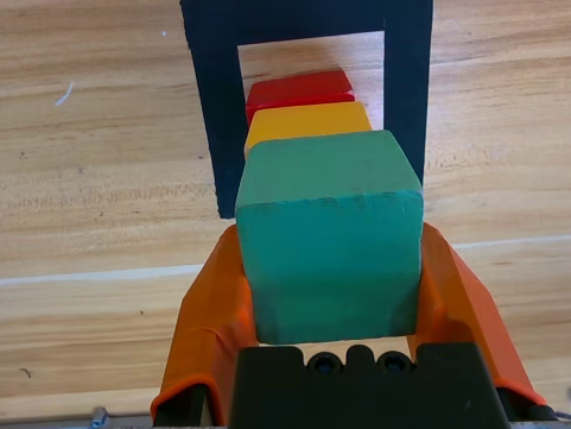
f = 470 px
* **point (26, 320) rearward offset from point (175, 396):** 186 mm.
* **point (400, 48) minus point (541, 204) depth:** -37 mm.
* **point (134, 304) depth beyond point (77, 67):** 64 mm.
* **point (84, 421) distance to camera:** 308 mm.
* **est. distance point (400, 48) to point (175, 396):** 167 mm.
